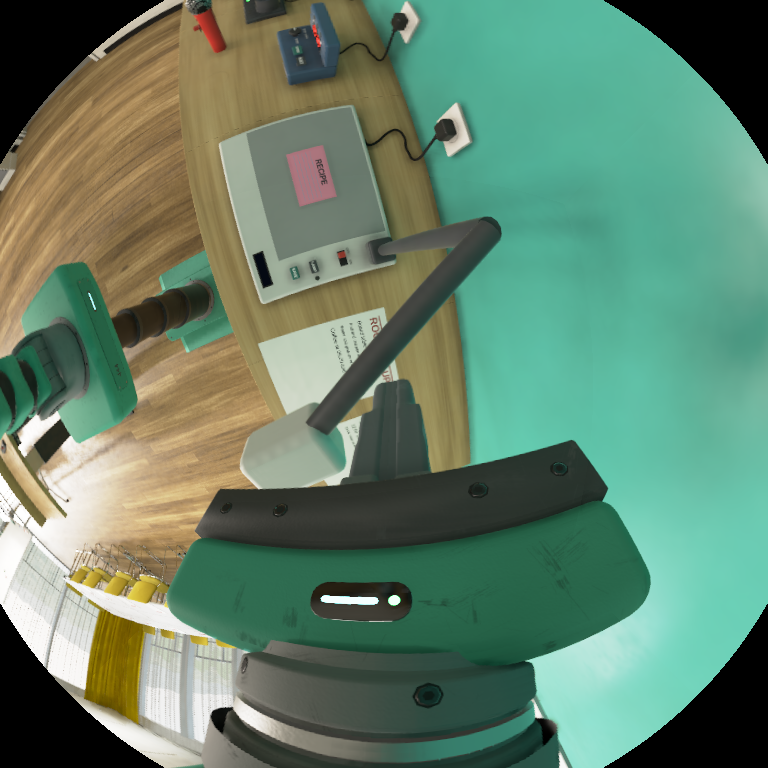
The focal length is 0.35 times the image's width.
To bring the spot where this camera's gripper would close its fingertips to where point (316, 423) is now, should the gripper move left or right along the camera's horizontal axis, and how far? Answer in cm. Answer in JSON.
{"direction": "left", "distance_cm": 5.3}

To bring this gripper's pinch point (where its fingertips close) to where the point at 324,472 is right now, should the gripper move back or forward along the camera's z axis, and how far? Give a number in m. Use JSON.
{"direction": "forward", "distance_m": 0.038}

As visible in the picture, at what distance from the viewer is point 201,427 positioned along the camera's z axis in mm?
1502

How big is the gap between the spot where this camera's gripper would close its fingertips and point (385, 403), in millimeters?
26

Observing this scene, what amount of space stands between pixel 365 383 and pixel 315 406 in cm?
5.7

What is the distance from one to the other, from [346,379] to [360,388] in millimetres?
11

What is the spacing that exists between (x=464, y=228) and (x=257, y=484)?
9.87 inches

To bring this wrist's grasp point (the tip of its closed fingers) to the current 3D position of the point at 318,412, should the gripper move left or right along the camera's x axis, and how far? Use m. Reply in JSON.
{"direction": "left", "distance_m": 0.052}

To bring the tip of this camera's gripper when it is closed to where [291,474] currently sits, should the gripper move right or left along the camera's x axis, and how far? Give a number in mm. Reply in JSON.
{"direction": "left", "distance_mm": 77}

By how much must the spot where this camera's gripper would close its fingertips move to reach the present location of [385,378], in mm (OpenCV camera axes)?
(-3, -20, 505)

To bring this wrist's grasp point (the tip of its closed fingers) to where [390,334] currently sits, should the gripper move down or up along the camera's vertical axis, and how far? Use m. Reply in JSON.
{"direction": "up", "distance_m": 0.038}

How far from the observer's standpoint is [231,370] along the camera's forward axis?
1404mm

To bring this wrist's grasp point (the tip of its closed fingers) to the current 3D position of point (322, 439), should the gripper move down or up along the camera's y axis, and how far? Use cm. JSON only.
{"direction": "down", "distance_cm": 3.2}

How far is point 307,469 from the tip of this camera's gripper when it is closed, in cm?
9.2

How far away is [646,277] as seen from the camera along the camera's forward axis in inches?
5.89

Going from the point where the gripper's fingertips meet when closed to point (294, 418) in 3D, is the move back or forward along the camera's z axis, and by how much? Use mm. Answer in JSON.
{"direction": "forward", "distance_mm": 46}

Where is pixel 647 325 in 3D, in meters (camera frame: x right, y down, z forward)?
(0.261, -0.058, 0.167)

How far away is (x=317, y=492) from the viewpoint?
0.216 ft

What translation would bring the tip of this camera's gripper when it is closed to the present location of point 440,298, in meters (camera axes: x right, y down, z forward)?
(0.029, -0.060, 0.007)

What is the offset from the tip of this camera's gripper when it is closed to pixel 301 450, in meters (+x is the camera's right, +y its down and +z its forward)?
(-0.065, 0.040, 0.026)
